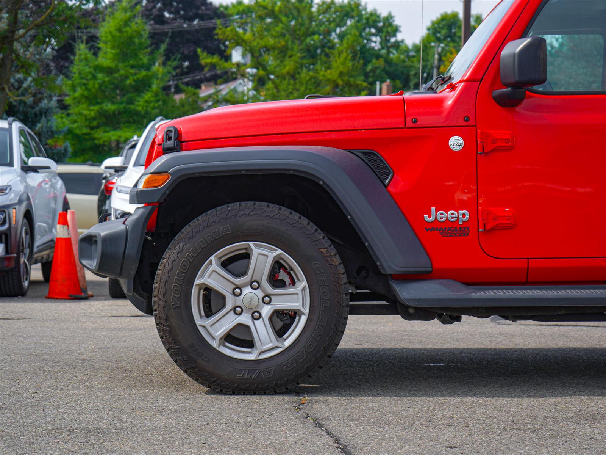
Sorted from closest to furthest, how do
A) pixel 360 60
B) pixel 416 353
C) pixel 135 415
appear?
pixel 135 415 → pixel 416 353 → pixel 360 60

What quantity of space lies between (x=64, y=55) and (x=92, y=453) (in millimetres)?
44954

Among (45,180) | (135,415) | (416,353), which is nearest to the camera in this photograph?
(135,415)

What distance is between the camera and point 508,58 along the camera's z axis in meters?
3.77

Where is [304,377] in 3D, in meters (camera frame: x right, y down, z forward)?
(0.01, 0.74, 3.92)

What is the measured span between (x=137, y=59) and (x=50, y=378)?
3213cm

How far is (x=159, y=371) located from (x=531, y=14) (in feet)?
9.16

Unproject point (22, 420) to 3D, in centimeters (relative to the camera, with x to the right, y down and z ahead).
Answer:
(-123, 84, 346)

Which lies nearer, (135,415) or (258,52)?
(135,415)

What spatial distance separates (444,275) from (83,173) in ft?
44.2

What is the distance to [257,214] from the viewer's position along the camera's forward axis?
3943 mm

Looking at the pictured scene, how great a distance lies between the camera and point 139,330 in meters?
6.06

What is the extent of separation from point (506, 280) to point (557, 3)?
4.76ft

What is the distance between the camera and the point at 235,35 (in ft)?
143

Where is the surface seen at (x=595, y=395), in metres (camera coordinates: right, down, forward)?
(1.49, 0.85, 4.04)

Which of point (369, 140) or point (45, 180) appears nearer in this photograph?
point (369, 140)

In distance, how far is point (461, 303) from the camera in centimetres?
387

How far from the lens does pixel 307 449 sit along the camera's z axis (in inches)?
122

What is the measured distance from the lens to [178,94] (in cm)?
6881

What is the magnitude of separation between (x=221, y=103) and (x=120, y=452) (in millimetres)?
41887

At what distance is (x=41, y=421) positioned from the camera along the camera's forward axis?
3457 millimetres

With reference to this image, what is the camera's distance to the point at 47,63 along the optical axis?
121 ft

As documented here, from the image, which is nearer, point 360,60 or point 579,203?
point 579,203
